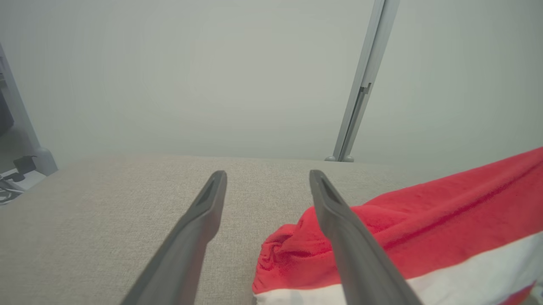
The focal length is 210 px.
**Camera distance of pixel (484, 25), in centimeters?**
59.7 centimeters

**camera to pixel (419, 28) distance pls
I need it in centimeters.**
59.5 centimeters

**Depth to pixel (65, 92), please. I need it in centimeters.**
55.5 centimeters

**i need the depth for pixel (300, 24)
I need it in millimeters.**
560 millimeters

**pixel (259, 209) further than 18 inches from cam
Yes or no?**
No

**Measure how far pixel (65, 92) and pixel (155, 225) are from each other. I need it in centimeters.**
60.8 centimeters

